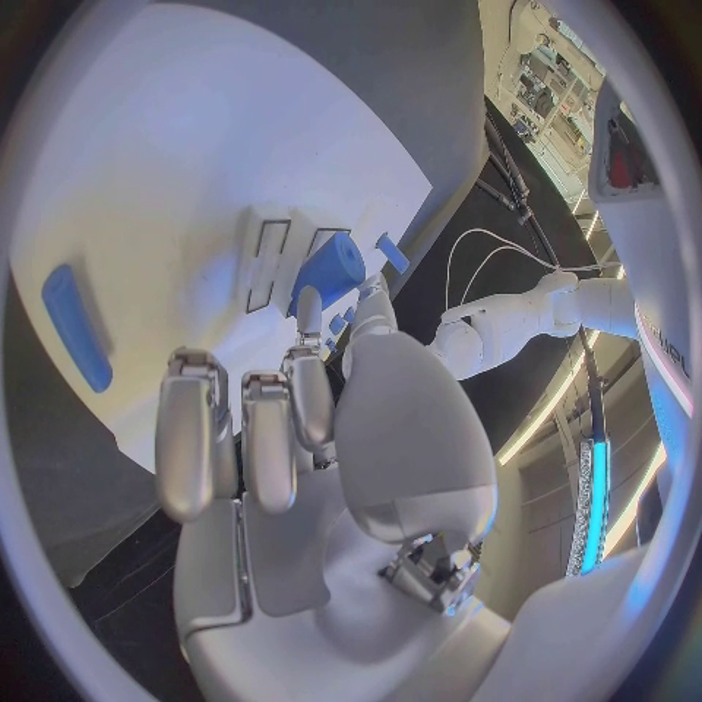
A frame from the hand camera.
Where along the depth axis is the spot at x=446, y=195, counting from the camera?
Looks like 32.7cm.
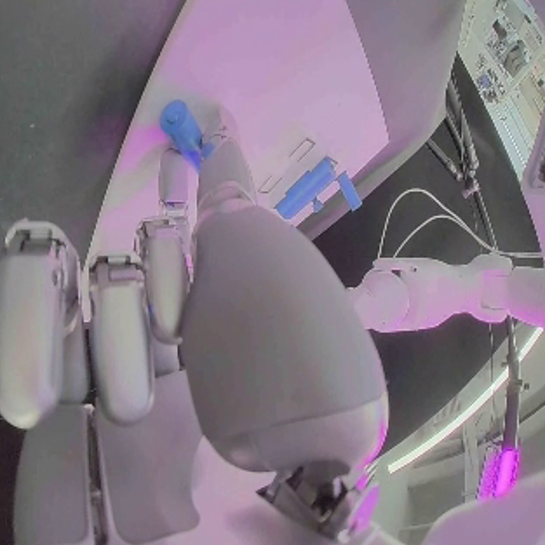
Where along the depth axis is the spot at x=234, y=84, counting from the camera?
Looks like 10.0cm.
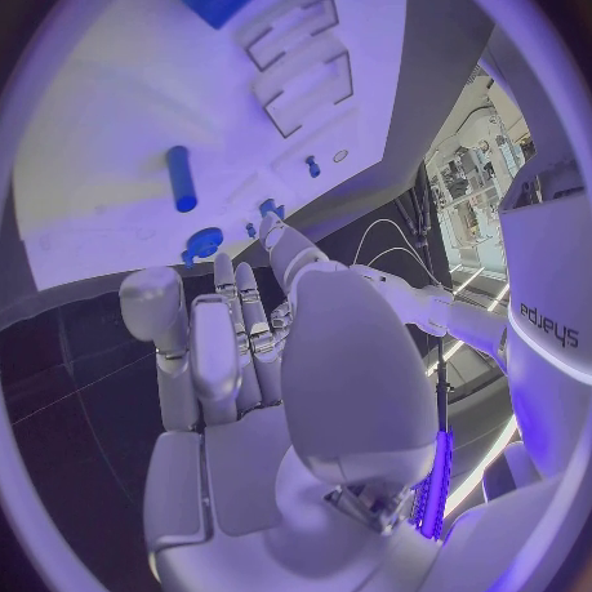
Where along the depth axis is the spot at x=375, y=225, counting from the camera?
Looks like 68.2cm.
